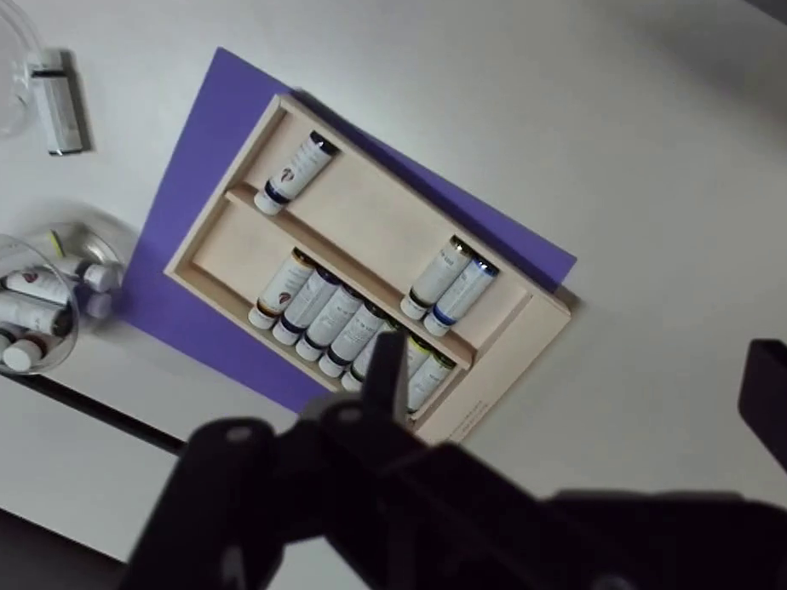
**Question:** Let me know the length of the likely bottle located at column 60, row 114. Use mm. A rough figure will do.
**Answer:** 79

